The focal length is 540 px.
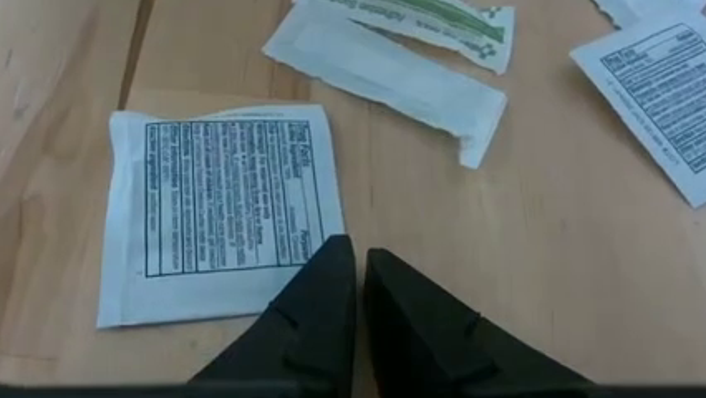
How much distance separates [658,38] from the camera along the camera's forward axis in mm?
124

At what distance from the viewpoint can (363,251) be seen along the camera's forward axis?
9.7cm

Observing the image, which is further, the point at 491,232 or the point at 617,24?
the point at 617,24

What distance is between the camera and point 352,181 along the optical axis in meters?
0.10

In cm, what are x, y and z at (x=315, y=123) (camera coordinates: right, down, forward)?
(-0.7, -1.5, 10.4)

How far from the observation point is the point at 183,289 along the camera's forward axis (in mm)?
87

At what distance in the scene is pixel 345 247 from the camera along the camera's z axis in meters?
0.10

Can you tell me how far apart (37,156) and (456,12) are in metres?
0.09

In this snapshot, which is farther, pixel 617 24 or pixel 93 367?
pixel 617 24

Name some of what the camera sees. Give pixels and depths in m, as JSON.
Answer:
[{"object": "square white packet", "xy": [217, 211], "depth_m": 0.094}]

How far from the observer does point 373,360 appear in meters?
0.10

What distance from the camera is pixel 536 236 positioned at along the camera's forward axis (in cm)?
10.1

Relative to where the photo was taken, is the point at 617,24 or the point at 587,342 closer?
the point at 587,342

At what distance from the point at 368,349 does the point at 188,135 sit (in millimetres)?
51

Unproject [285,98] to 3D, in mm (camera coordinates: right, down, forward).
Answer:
(-14, -20, 106)

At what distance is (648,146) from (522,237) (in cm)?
3.5

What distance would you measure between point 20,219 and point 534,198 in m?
0.09

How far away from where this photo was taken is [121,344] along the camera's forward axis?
83mm
